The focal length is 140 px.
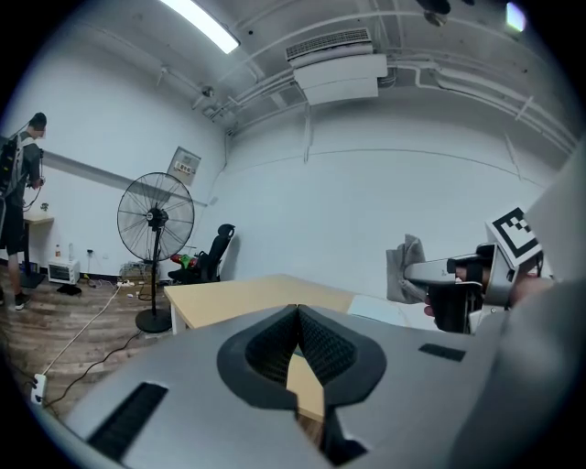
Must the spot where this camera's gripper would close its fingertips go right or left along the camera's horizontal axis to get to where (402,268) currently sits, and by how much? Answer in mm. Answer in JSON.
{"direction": "right", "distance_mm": 153}

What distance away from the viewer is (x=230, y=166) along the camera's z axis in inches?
87.50

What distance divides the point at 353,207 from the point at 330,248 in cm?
41.5

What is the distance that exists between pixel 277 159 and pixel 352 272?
5.249 feet

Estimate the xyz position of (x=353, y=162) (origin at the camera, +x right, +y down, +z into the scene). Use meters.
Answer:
(0.578, -0.716, 1.218)

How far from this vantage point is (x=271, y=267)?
1431 mm

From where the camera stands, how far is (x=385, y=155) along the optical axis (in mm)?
1078

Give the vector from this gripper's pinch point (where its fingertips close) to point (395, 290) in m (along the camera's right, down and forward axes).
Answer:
(0.144, 0.032, 0.066)

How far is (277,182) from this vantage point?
1.610 meters

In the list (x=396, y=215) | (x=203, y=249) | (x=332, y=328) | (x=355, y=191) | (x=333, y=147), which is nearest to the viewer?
(x=332, y=328)

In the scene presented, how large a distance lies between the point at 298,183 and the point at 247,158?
3.878 feet

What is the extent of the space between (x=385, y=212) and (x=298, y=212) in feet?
2.637

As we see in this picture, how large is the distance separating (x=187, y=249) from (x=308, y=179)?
7.107 ft

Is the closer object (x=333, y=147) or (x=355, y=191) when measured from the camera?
(x=355, y=191)

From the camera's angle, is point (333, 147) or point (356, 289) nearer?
point (356, 289)

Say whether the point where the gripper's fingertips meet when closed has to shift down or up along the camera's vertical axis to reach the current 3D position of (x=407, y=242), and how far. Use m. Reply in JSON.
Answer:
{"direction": "up", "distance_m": 0.042}

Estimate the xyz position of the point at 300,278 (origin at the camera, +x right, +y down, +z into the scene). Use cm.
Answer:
(4.8, 39.1, 119.3)

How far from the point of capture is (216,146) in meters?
2.102

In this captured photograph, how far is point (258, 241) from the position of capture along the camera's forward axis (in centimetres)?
158.2

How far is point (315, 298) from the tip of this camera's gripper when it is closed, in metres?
0.724

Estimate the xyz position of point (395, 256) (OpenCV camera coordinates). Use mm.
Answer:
(160, 34, 193)

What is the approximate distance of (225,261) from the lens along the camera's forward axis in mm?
1822

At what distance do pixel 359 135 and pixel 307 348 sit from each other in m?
1.785

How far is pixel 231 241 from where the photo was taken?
1.827 metres

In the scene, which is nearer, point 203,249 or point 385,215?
point 385,215

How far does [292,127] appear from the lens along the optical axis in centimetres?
170.7

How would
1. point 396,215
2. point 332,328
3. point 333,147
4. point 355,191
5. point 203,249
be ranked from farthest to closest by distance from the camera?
point 203,249 > point 333,147 > point 355,191 > point 396,215 > point 332,328
